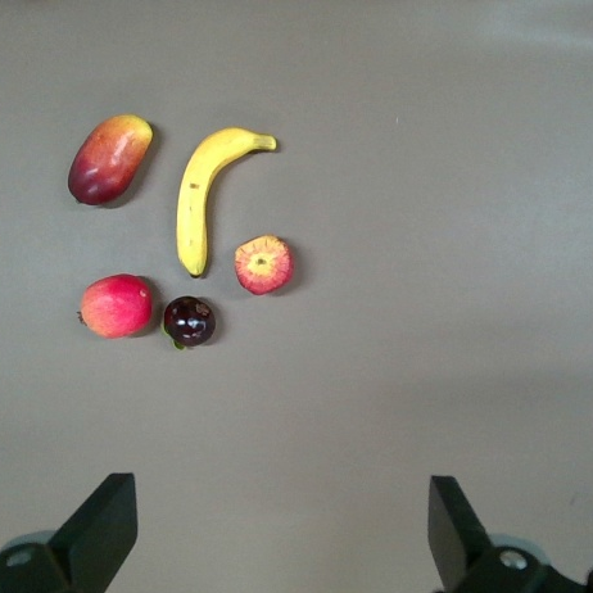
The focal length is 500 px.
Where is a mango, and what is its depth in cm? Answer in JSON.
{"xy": [108, 159], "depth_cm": 56.4}
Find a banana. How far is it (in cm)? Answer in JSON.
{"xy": [225, 146], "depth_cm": 57.8}
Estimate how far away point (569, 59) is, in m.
0.60
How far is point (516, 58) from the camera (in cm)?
60.1
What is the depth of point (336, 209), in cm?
61.5
